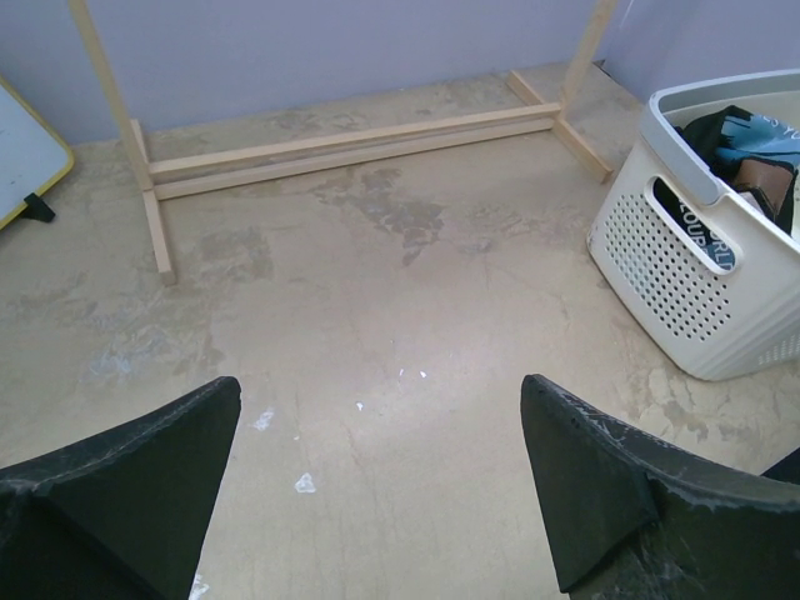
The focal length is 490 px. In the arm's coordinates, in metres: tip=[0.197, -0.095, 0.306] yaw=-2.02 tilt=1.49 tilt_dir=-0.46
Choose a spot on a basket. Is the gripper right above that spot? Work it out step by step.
Basket: pixel (726, 321)
Where the gripper would land: (348, 563)
Error right in the image ≈ 0.335 m
Error up in the image ≈ 0.189 m
Image right, in the arm's axes = (cos(yaw), sin(yaw)) = (cos(-2.02), sin(-2.02)) = (-0.434, -0.901)
Image up, in the arm's axes = (-sin(yaw), cos(yaw)) = (0.901, -0.434)
Move = error right * image right + error up * image up = 0.335 * (-0.434, -0.901) + 0.189 * (0.901, -0.434) = (0.025, -0.384) m
Target = tip + move = (0.197, -0.095) + (0.025, -0.384) = (0.222, -0.479) m
Length of the move = sqrt(0.025^2 + (-0.384)^2) = 0.385 m
Lined up (within 0.02 m)? 0.385 >= 0.02, so no
